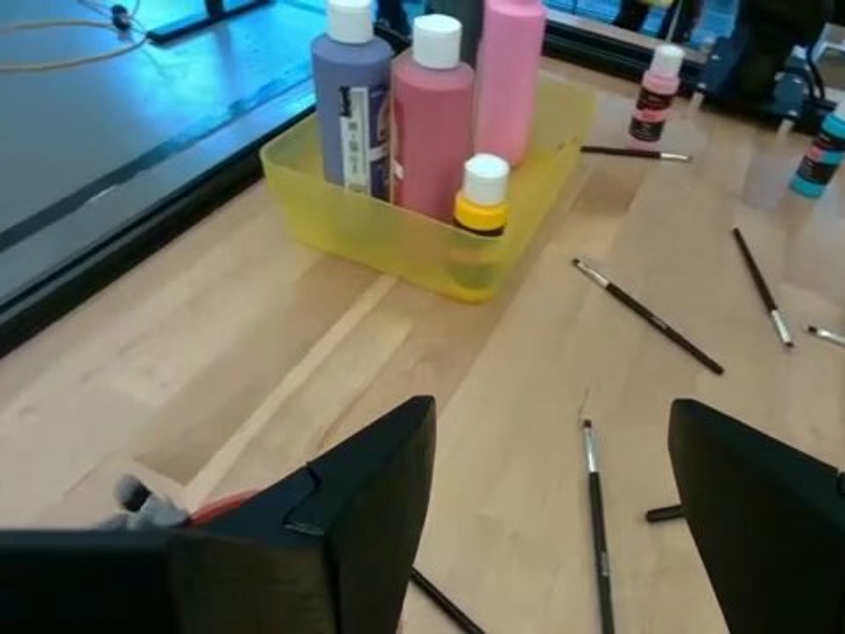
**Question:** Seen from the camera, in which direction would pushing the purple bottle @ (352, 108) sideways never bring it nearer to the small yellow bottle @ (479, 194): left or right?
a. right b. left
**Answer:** b. left

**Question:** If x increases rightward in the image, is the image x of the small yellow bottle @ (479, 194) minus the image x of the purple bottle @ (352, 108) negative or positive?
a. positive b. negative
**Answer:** a. positive

